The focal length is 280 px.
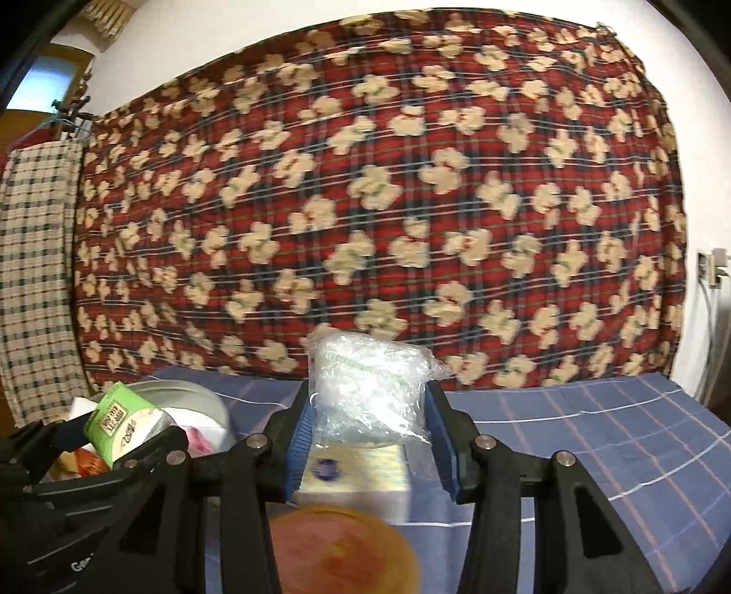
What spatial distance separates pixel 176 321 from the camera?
51.7cm

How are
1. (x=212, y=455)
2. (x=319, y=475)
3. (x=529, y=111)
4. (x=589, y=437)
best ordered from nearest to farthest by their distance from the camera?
(x=212, y=455)
(x=319, y=475)
(x=589, y=437)
(x=529, y=111)

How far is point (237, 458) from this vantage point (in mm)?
67

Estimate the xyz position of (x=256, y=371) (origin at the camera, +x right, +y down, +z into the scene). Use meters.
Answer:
(-0.220, 0.110, 0.510)

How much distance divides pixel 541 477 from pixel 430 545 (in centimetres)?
18.3

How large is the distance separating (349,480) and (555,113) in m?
0.631

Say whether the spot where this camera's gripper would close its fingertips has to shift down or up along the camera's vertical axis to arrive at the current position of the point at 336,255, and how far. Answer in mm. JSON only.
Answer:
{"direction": "up", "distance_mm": 128}

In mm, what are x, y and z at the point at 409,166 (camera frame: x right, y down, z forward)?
(61, -225, 379)

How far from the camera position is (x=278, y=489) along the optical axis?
0.204 ft

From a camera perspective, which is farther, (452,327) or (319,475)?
(452,327)

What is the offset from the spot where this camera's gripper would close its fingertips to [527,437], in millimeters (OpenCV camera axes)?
(212, 128, 178)

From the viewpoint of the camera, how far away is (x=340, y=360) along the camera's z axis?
0.119 meters

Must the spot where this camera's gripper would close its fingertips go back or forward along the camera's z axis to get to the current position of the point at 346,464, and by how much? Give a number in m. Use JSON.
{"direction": "forward", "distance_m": 0.090}

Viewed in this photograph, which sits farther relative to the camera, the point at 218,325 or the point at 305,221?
the point at 218,325

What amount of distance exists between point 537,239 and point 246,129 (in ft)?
1.854

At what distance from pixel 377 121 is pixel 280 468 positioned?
48.0cm

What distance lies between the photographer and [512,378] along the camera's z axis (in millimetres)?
456

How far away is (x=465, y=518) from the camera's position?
197mm

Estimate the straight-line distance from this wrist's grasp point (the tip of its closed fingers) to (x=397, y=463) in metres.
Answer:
0.133

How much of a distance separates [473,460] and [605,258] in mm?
529

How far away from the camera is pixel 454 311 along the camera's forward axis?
0.434m

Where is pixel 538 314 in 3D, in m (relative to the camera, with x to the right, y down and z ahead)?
(0.295, -0.001, 0.424)

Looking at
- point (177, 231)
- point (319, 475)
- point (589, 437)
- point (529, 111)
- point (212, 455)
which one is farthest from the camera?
point (177, 231)

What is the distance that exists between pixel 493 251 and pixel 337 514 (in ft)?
1.326

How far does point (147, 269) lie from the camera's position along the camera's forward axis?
1.571 ft

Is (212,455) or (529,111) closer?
(212,455)

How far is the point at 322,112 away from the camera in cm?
39.6
